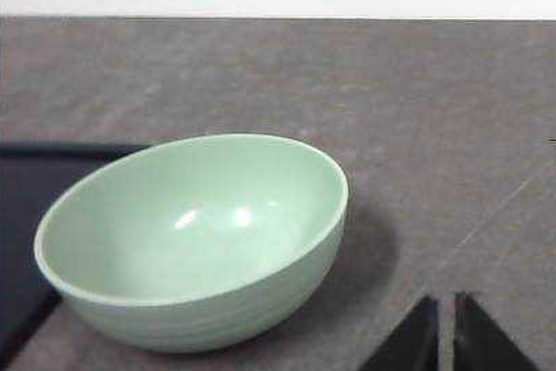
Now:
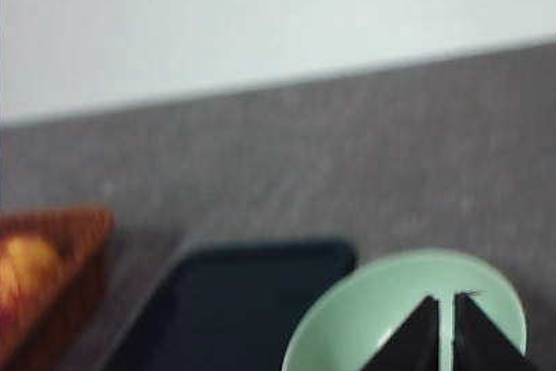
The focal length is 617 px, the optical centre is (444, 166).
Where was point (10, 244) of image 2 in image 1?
out of view
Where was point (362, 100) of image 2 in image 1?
[208, 41]
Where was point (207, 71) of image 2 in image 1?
out of view
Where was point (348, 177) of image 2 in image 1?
[176, 99]
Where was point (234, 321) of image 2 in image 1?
out of view
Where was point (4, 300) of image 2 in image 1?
out of view
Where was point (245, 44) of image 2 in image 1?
out of view
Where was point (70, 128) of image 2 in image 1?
out of view
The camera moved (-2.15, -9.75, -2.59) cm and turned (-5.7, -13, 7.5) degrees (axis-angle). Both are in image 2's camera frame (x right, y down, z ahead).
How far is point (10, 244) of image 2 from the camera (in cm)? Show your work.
Match in image 1: out of view, so can't triangulate
Depth ≈ 47.5 cm
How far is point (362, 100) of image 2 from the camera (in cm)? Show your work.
Match in image 1: (208, 41)
Lens distortion: small
Without the rotation = (208, 41) rotated by (5.7, 13, -7.5) degrees = (337, 7)
Shift in y = 7 − 100 = -93 px
Pixels from centre = 7 − 166 = -159 px
Depth = (focal length × move down − pixels from centre × move ahead) / shift = (617 × (-9.75) − (-159) × (-2.59)) / (-93) = (-6015.75 − 411.81) / (-93) = -6427.56 / (-93) = 69.1 cm
